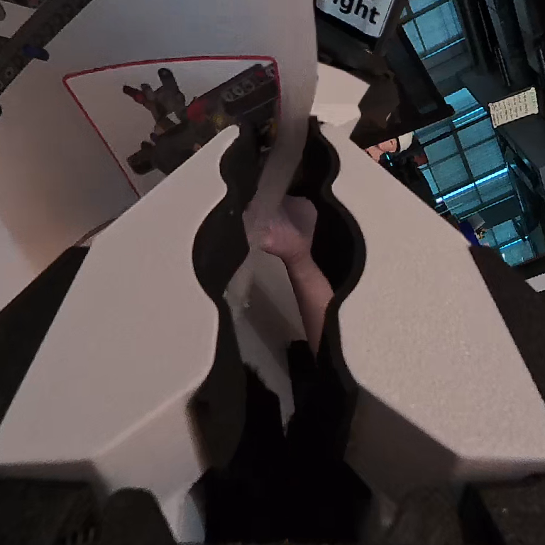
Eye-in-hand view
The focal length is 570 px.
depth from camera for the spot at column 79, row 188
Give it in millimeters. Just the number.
207
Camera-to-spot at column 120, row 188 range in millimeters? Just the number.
201
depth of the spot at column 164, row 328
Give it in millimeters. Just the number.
83
